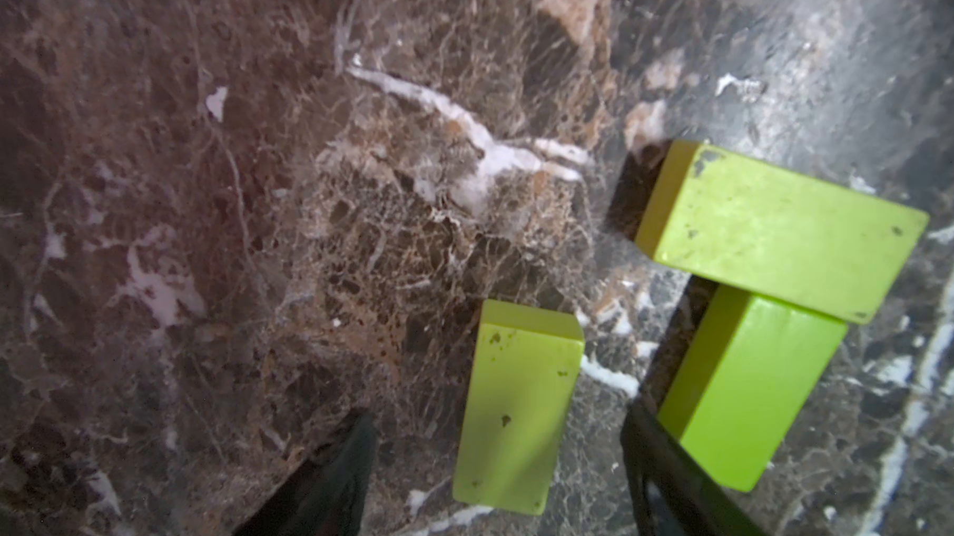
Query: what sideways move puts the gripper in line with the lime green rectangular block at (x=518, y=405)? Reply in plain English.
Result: My estimate is 0.6 cm right.
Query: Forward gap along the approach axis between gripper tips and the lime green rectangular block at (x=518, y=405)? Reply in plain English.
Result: It's 0.8 cm.
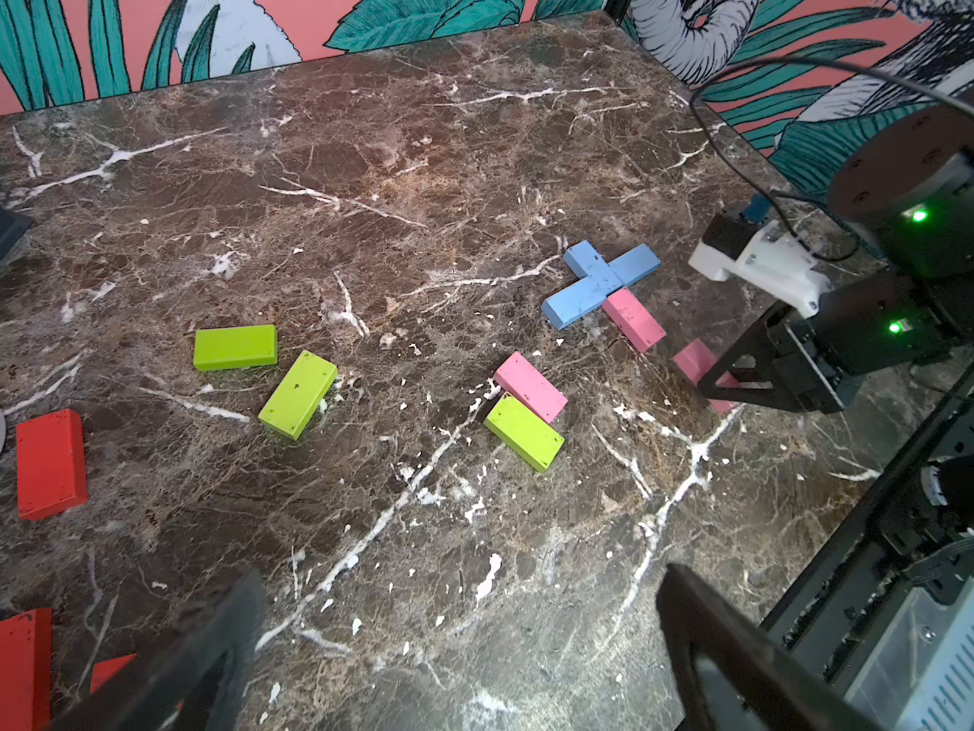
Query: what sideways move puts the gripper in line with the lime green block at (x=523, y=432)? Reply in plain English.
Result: My estimate is 5.3 cm right.
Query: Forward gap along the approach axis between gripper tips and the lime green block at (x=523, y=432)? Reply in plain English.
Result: It's 20.6 cm.
